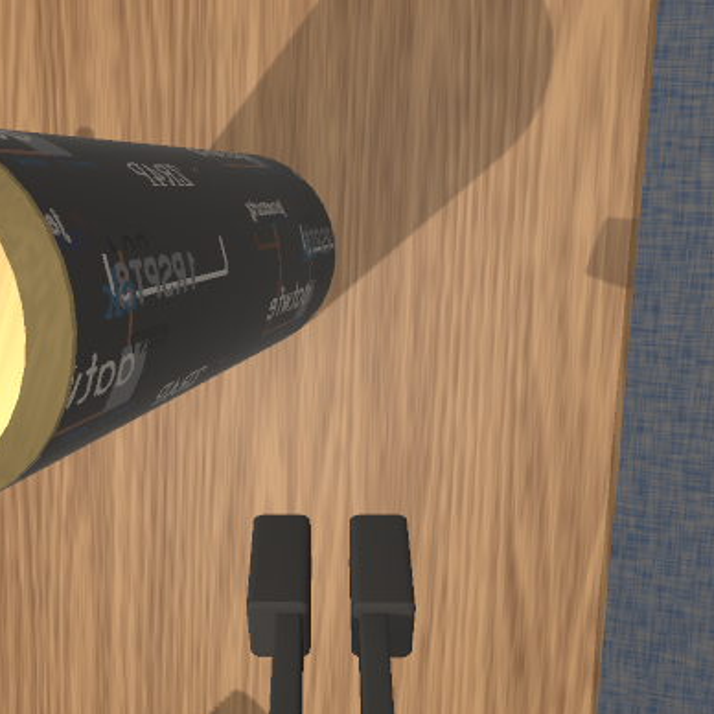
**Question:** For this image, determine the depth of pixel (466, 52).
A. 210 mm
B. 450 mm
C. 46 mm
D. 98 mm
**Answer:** A. 210 mm

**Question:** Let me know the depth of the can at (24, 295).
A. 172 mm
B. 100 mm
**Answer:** B. 100 mm

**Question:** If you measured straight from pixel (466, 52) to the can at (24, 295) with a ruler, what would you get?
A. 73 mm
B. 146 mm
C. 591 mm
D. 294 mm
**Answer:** B. 146 mm

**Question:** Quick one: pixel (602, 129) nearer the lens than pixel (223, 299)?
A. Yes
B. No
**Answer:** B. No

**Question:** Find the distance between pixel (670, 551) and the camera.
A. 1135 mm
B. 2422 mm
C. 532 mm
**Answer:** A. 1135 mm

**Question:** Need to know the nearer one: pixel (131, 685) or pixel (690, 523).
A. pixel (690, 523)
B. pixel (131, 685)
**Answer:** B. pixel (131, 685)

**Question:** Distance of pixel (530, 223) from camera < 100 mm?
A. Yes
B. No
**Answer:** B. No

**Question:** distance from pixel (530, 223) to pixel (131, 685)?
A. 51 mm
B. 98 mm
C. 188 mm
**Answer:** C. 188 mm

